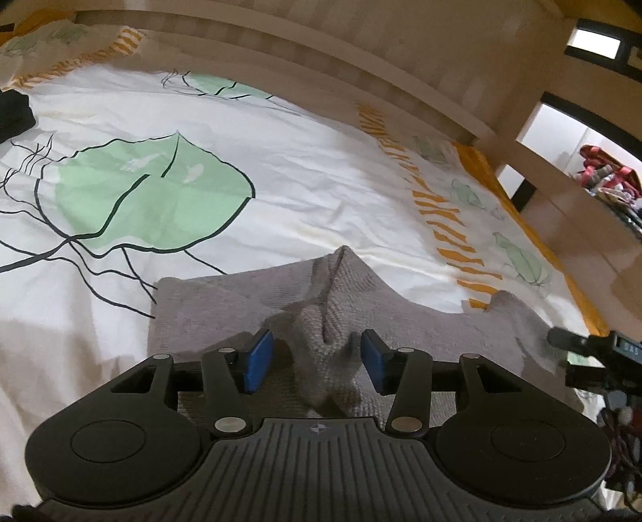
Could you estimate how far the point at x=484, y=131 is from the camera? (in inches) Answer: 39.1 inches.
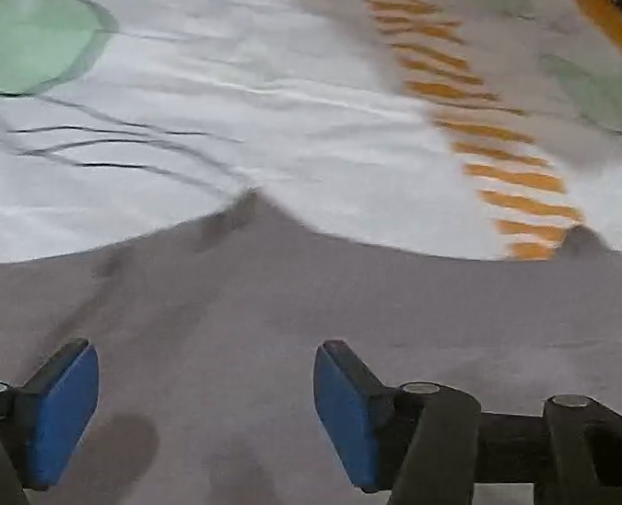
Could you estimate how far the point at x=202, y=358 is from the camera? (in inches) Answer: 10.9 inches.
